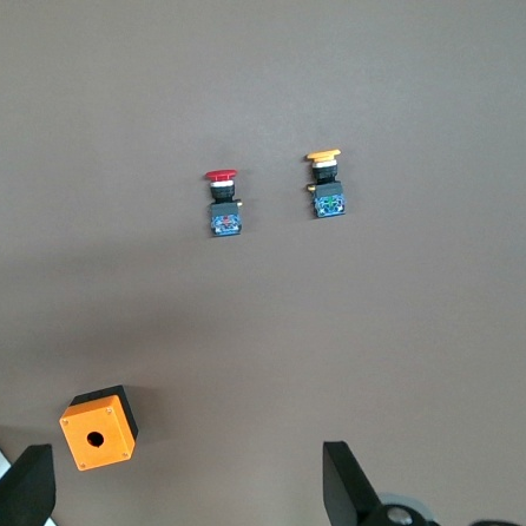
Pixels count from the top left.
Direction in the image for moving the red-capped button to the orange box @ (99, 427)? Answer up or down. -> down
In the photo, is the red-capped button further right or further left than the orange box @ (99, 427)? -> right
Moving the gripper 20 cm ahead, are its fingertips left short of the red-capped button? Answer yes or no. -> yes
